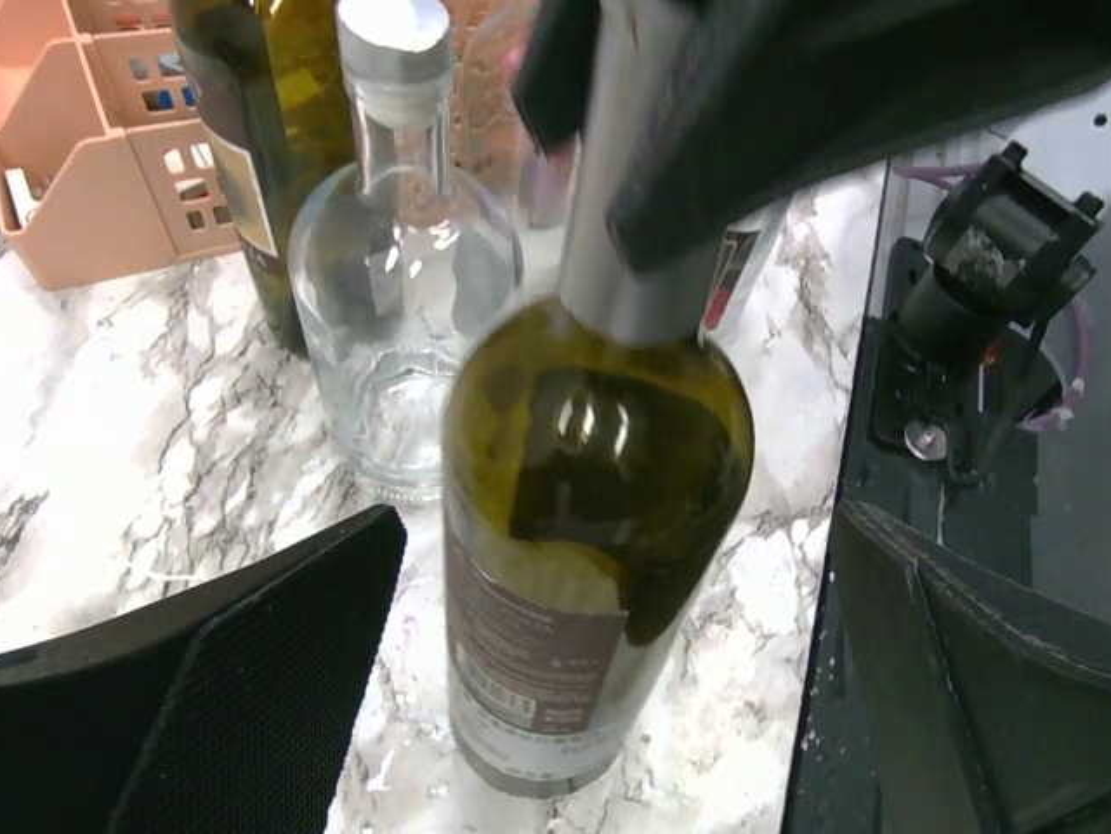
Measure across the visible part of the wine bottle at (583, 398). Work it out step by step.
True size ≈ 6.2 cm
Opposite edges: (450, 398), (745, 398)
Apparent size = 745 − 450 = 295 px
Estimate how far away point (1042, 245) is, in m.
0.403
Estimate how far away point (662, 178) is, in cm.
10.4
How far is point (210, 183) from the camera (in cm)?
40.8
